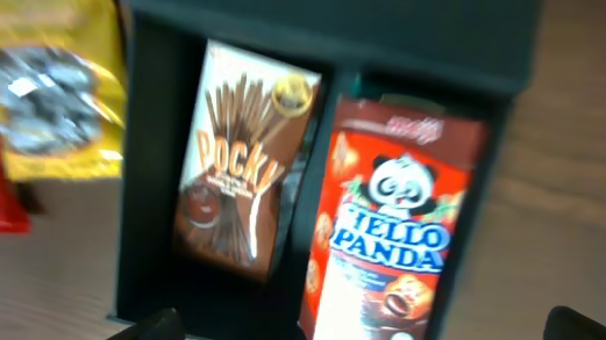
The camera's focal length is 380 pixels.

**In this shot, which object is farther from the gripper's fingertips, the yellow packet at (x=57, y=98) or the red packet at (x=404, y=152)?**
The yellow packet.

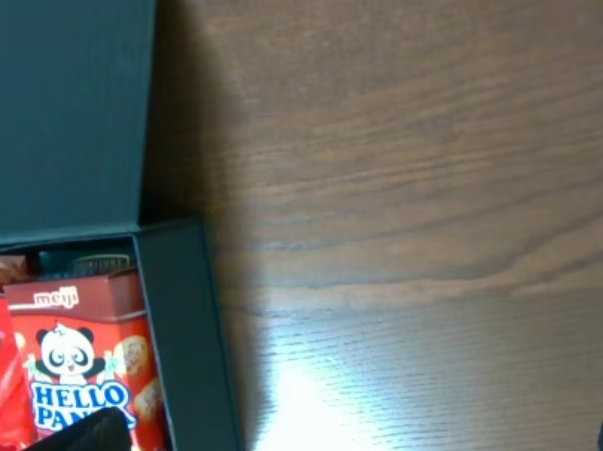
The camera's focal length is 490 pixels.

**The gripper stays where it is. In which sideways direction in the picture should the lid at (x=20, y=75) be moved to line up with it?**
Right.

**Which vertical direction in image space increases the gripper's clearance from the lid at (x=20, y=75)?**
Down.

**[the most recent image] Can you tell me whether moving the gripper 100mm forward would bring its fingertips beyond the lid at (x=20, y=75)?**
Nope.

